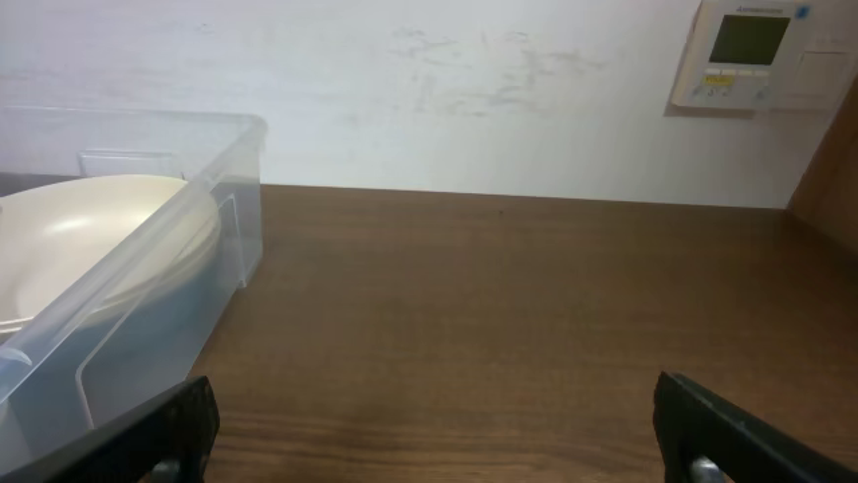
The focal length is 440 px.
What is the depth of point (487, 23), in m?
0.521
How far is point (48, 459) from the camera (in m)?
0.061
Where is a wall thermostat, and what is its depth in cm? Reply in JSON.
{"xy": [748, 34], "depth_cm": 51.5}
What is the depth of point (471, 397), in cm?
30.8
